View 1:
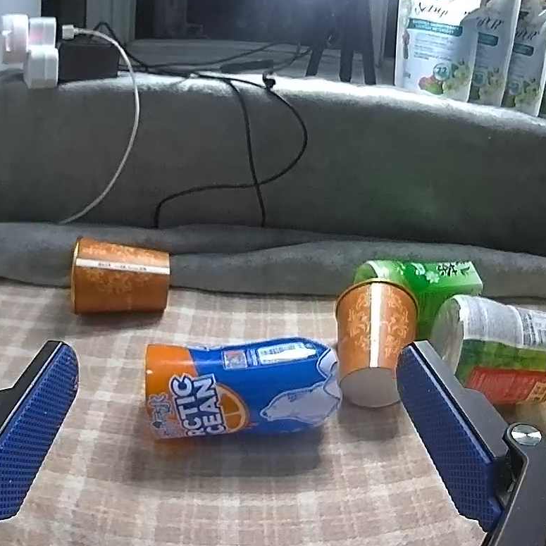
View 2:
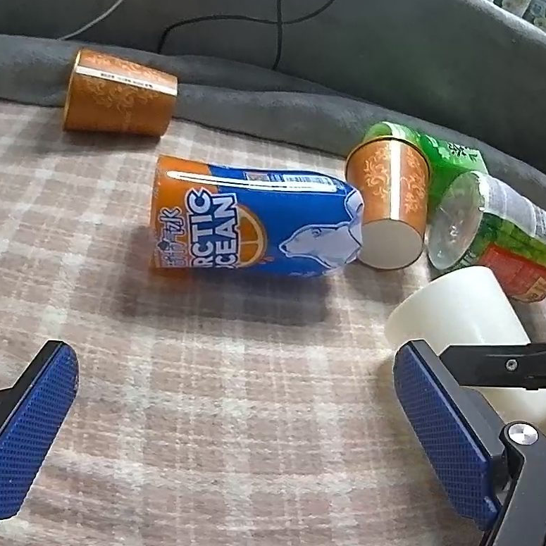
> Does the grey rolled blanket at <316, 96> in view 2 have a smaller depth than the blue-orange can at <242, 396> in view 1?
nope
